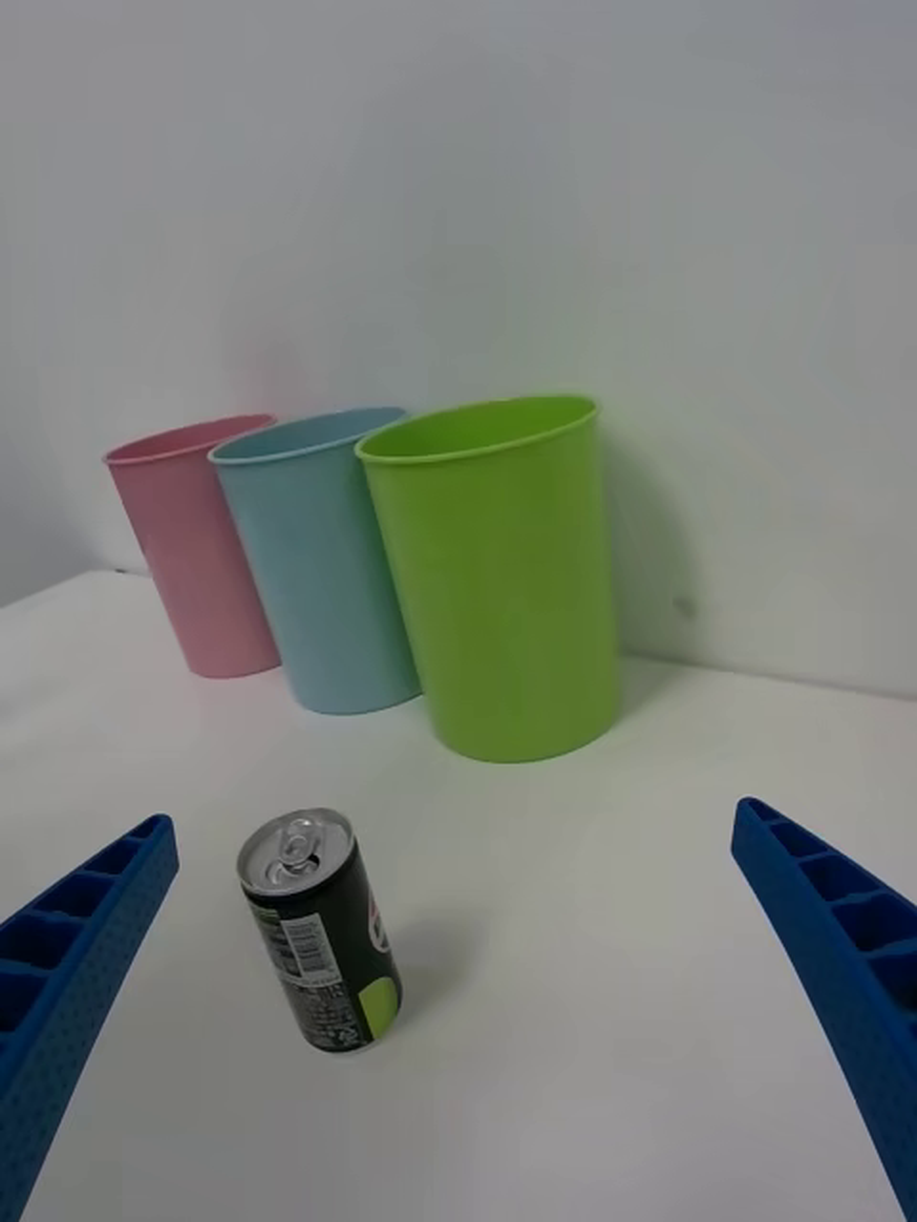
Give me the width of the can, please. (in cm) 4.9
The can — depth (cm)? 30.9
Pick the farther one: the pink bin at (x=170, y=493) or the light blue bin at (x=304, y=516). pink bin
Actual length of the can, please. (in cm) 11.3
